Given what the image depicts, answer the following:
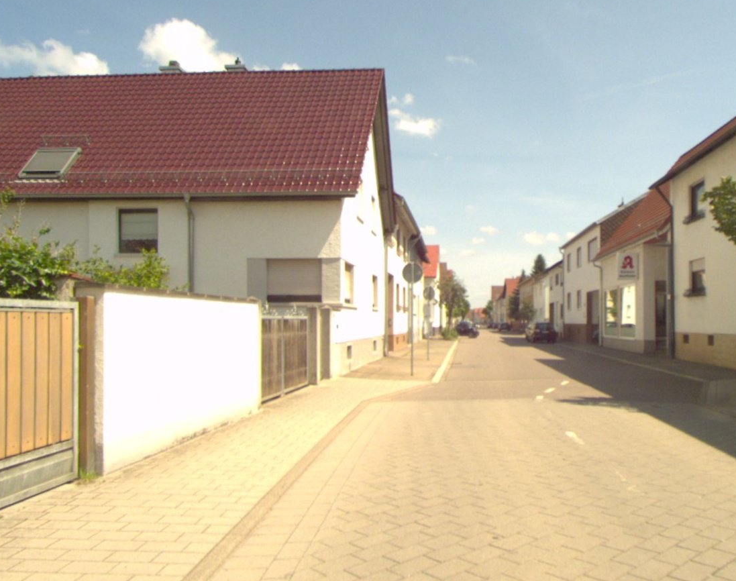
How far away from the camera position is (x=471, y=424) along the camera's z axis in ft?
29.5

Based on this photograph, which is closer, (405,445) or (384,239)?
(405,445)

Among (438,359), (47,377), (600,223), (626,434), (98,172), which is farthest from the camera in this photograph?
(600,223)

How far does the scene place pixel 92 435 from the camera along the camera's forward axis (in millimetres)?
6060

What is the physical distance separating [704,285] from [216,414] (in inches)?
741

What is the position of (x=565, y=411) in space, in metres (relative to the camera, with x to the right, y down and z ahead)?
(3.38, 2.03, 9.84)

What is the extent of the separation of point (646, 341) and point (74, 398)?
25581mm

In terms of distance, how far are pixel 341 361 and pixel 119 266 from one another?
259 inches

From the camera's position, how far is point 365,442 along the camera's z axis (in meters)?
8.32

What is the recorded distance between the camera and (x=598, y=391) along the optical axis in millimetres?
12952

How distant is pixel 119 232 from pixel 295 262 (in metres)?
4.94

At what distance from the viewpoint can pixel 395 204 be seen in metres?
24.8

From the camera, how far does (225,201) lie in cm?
1695

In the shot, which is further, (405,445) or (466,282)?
(466,282)

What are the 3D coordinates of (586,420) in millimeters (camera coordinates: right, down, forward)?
(3393, 1981, 8878)

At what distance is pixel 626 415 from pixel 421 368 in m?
11.6

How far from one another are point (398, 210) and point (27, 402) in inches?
840

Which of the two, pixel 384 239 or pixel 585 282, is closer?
pixel 384 239

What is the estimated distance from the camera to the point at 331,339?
1530cm

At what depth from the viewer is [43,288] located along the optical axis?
5998mm

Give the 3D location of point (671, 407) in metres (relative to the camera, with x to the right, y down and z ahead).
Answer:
(5.56, 2.10, 10.38)

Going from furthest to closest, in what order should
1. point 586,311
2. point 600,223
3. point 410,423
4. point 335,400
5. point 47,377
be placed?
point 586,311
point 600,223
point 335,400
point 410,423
point 47,377

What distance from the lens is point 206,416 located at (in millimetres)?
8363
